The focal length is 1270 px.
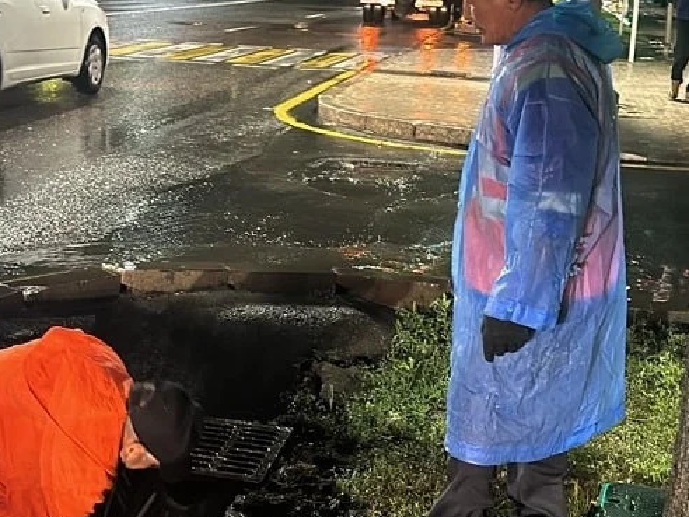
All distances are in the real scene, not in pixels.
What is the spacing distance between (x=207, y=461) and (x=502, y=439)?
4.86ft

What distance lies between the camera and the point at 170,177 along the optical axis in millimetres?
9631

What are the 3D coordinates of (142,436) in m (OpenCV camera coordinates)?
(-0.41, 0.36, 2.55)

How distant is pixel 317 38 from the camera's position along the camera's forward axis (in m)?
25.1

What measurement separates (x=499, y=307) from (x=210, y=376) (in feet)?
8.22

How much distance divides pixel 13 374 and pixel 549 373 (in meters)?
1.43

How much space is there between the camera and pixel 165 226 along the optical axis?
26.0 ft

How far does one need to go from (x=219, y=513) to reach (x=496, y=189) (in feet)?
5.47

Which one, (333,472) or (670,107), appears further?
(670,107)

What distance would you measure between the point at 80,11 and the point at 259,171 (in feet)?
15.0

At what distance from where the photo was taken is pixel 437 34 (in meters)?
27.7

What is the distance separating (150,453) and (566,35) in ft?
4.90

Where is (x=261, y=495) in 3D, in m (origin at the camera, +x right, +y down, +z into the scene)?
(-0.27, 0.78, 4.14)

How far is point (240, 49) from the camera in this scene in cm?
2130

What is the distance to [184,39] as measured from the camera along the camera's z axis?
2278 cm

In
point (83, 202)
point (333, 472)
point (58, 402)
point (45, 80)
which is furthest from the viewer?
point (45, 80)

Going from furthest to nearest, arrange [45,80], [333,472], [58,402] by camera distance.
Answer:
[45,80] > [333,472] > [58,402]

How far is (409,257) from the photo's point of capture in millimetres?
7285

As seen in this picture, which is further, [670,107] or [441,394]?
[670,107]

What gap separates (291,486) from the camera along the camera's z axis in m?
4.23

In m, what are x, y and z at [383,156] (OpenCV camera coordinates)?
(0.33, -0.89, 11.10)

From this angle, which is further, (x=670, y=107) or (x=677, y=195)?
(x=670, y=107)

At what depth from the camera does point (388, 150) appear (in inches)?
449
